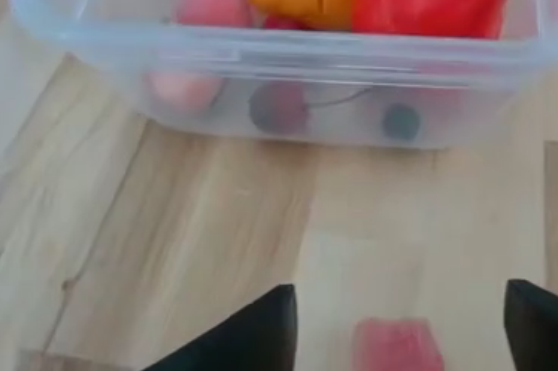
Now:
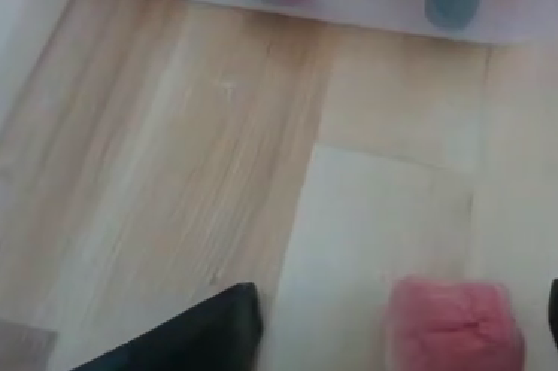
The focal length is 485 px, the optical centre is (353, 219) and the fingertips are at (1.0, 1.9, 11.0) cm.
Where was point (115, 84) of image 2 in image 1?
[169, 197]
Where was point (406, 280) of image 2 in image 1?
[367, 320]
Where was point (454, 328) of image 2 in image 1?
[395, 351]
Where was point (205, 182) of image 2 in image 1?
[229, 262]
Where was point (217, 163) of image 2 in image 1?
[237, 248]
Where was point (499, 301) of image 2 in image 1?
[423, 331]
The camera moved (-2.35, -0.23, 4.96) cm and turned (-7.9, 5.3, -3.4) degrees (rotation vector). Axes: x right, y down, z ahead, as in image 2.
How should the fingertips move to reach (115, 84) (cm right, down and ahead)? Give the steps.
Match in image 1: (169, 197)
Lens distortion: small
Corrected for the turn = (169, 197) rotated by (7.9, -5.3, 3.4) degrees = (116, 114)
Parallax in y = 114 − 84 = 30 px
Pixels from centre = 114 − 219 = -105 px
Depth = (focal length × move down − pixels from centre × move ahead) ÷ parallax = (485 × (-0.23) − (-105) × 4.96) ÷ 30 = (-111.55 − (-520.8)) ÷ 30 = 409.25 ÷ 30 = 13.6 cm
Right of the camera = (x − centre x) × depth ÷ focal length = (115 − 353) × 13.6 ÷ 485 = -6.7 cm
Down from the camera = (y − centre y) × depth ÷ focal length = (84 − 219) × 13.6 ÷ 485 = -3.8 cm
From the fingertips = (right, down, depth) − fingertips = (-6.7, -3.8, 13.6) − (1.0, 1.9, 11.0) = (-7.7, -5.7, 2.6) cm
Would the fingertips close on that exact spot? no
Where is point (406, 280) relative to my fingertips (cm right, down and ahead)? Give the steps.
Match in image 1: (367, 320)
Lens distortion: small
Corrected for the turn = (367, 320) rotated by (7.9, -5.3, 3.4) degrees = (318, 251)
Parallax in x = 318 − 406 = -88 px
Pixels from centre = 318 − 353 = -35 px
Depth = (focal length × move right − pixels from centre × move ahead) ÷ parallax = (485 × (-2.35) − (-35) × 4.96) ÷ (-88) = (-1139.75 − (-173.6)) ÷ (-88) = -966.15 ÷ (-88) = 11.0 cm
Right of the camera = (x − centre x) × depth ÷ focal length = (406 − 353) × 11.0 ÷ 485 = 1.2 cm
Down from the camera = (y − centre y) × depth ÷ focal length = (280 − 219) × 11.0 ÷ 485 = 1.4 cm
From the fingertips = (right, down, depth) − fingertips = (1.2, 1.4, 11.0) − (1.0, 1.9, 11.0) = (0.2, -0.5, 0.0) cm
Would the fingertips close on that exact spot? yes
